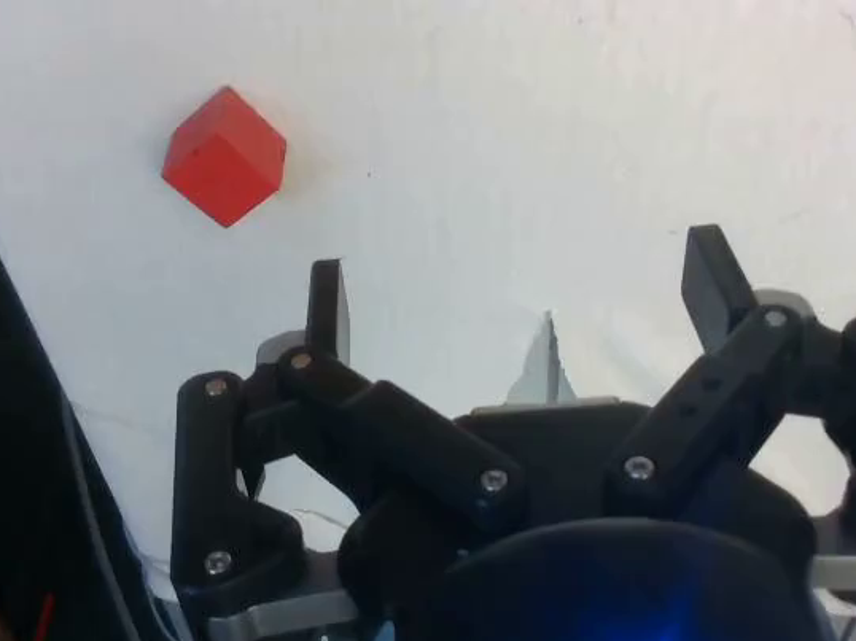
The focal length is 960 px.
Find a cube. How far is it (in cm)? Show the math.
Position in the image: (223, 156)
Endpoints: (185, 120), (265, 200)
Size in pixels = √((265 - 185)² + (200 - 120)²) = 113 px
True size ≈ 7.0 cm
Depth = focal length · true size / size in pixels = 960 · 7.0 / 113 = 59.5 cm
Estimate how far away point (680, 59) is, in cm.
55.5
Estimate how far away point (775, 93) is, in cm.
56.9
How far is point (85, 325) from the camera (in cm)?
70.7
